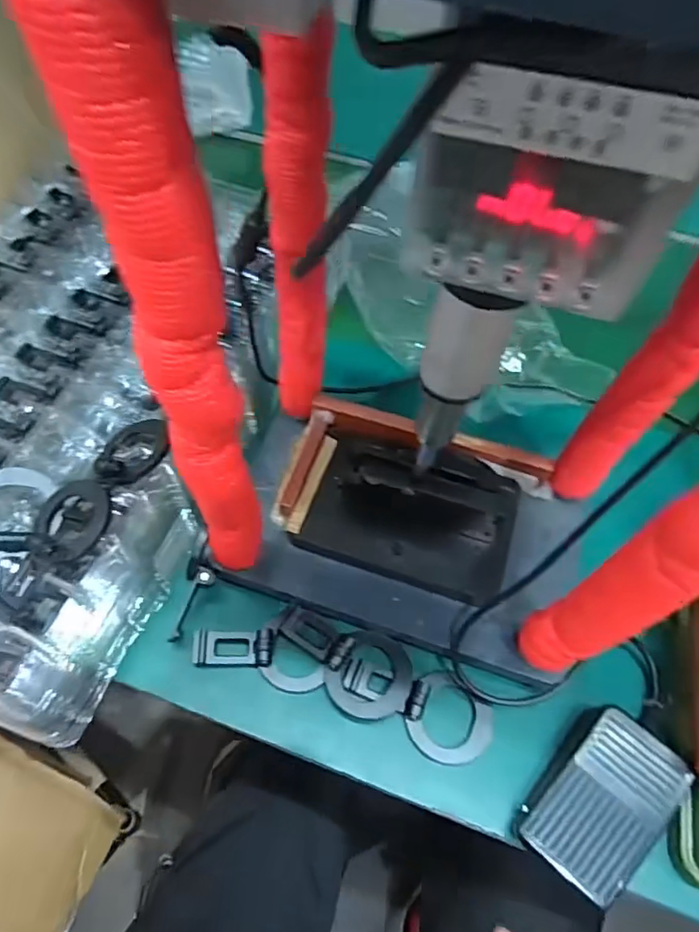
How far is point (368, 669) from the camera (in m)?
0.378
